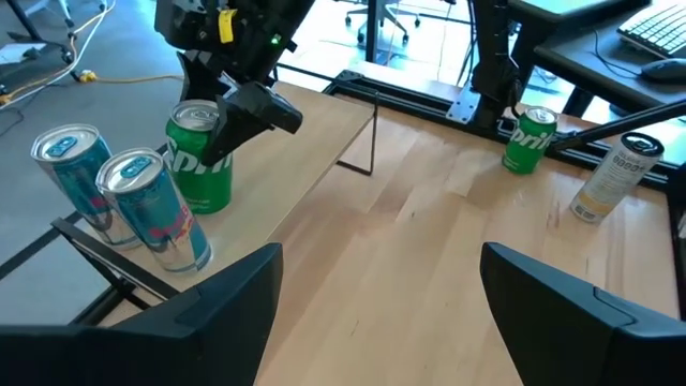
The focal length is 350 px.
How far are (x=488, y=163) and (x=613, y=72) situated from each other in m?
0.426

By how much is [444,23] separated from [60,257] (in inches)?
127.33

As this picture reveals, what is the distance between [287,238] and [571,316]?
531 mm

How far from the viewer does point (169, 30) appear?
0.305 metres

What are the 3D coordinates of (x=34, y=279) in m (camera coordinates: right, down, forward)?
(-1.282, 0.341, 1.413)

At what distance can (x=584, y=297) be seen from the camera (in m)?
0.068

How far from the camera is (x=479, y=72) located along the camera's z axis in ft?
2.098

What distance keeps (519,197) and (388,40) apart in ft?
8.496

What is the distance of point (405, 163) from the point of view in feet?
2.295

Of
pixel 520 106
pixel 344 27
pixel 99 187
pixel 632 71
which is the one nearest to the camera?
pixel 99 187

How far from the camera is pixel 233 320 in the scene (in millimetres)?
72

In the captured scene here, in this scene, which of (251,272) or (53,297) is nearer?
(251,272)

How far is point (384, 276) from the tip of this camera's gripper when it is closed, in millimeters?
436

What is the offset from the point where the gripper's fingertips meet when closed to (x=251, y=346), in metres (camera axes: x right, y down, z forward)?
(-0.033, 0.017, -0.027)

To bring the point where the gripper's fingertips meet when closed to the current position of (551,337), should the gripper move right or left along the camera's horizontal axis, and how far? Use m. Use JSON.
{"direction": "right", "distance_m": 0.034}

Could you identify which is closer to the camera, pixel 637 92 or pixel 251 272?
pixel 251 272

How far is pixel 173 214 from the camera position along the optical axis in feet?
1.015

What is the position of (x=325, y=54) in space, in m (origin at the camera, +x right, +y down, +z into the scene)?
(-0.165, -1.122, 2.728)

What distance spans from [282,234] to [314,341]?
0.187 metres

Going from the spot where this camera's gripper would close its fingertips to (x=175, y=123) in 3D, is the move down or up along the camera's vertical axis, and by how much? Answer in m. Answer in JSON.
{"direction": "up", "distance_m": 0.092}

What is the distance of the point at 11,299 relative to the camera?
1.354 meters

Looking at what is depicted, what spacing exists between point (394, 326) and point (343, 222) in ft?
0.642

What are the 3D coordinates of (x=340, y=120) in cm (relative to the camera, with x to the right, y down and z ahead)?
(-0.9, -12.0, 55.0)

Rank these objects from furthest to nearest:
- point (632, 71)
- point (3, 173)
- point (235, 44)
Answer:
1. point (3, 173)
2. point (632, 71)
3. point (235, 44)

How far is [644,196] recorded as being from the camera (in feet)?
2.092

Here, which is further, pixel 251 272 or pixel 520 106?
pixel 520 106

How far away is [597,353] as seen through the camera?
6.1 centimetres
